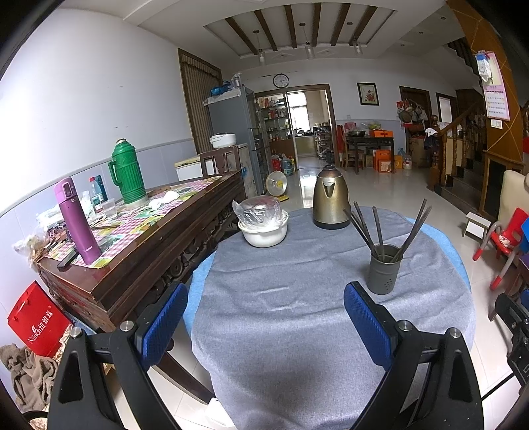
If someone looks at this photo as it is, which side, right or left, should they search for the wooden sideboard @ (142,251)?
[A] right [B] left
B
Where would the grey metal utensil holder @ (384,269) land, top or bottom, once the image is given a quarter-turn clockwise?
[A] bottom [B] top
A
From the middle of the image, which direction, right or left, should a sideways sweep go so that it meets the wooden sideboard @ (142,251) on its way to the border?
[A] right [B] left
B
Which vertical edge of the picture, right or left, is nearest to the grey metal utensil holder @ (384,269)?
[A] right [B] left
A
